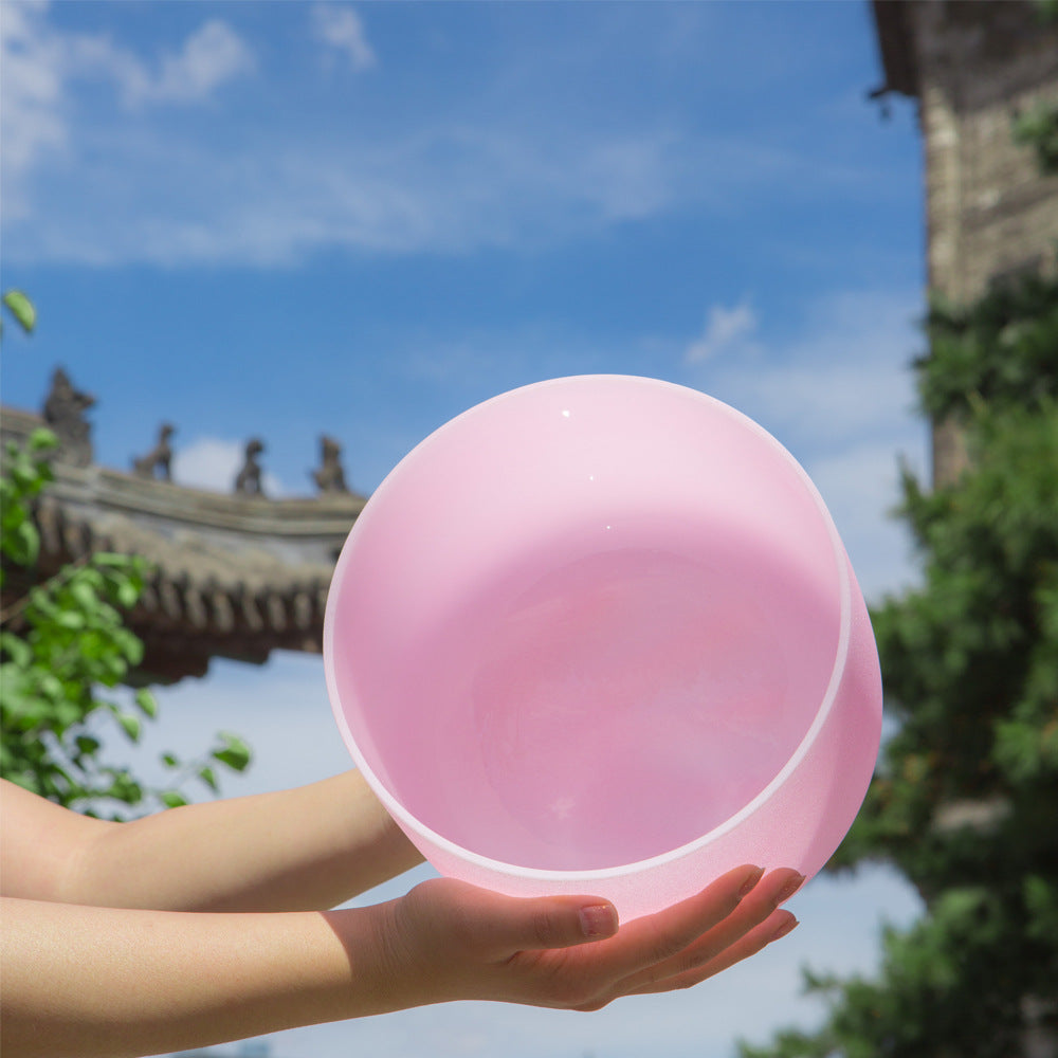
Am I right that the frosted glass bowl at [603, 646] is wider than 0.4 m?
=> No
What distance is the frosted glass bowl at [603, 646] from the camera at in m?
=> 0.775 m
